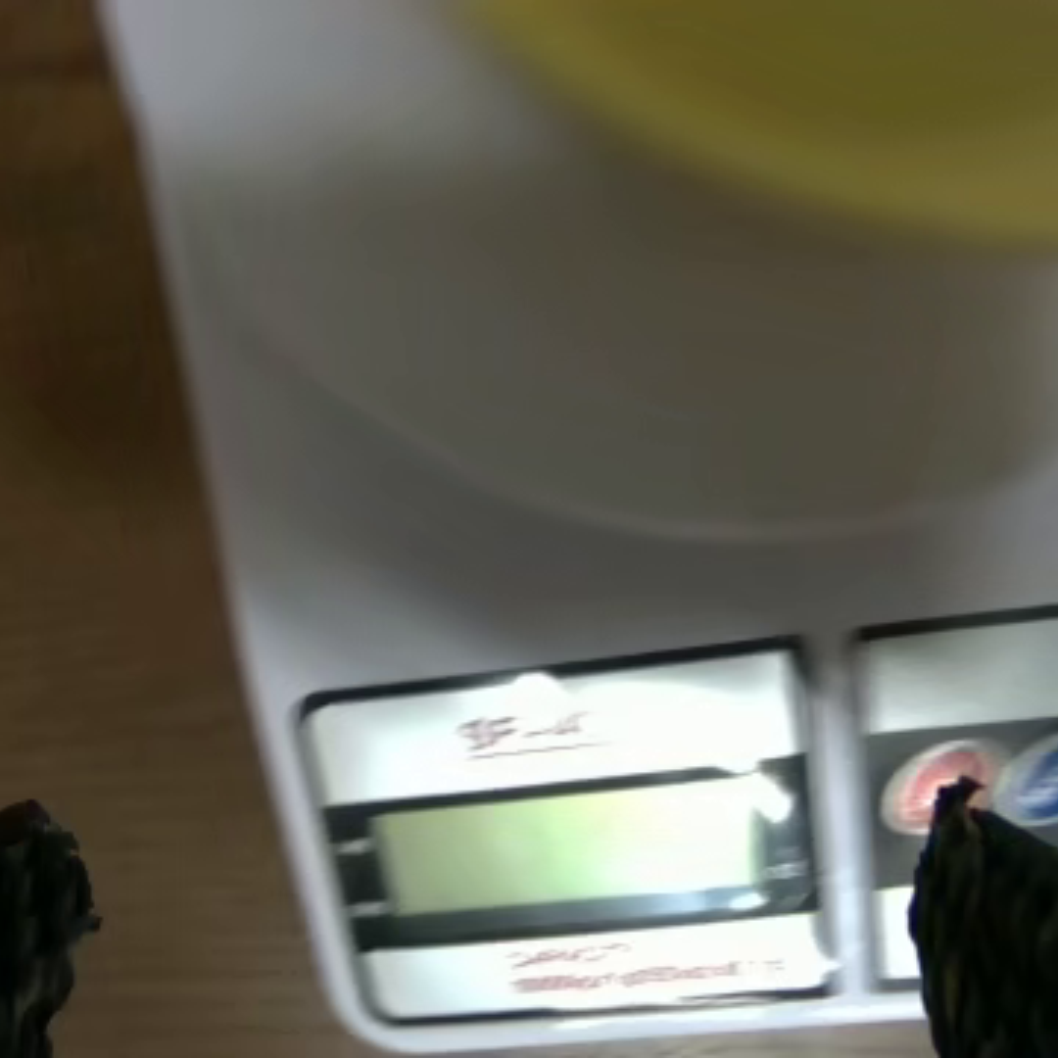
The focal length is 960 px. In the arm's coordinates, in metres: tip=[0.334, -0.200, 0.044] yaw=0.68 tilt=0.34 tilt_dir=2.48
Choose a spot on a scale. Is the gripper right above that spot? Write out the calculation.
Scale: at (621, 703)
Going straight down, the gripper lands at: (513, 754)
Offset right in the picture ~ 0.014 m
Offset up in the picture ~ 0.008 m
Picture right, in the arm's axes = (cos(yaw), sin(yaw)) = (cos(0.68), sin(0.68)) = (0.778, 0.629)
Picture up, in the arm's axes = (-sin(yaw), cos(yaw)) = (-0.629, 0.778)
Move = offset right * picture right + offset up * picture up = 0.014 * (0.778, 0.629) + 0.008 * (-0.629, 0.778) = (0.006, 0.015) m
New position = tip + move = (0.334, -0.200) + (0.006, 0.015) = (0.340, -0.185) m
Distance to move = sqrt(0.006**2 + 0.015**2) = 0.016 m
Lined up (within 0.02 m)? 0.016 < 0.02, so yes
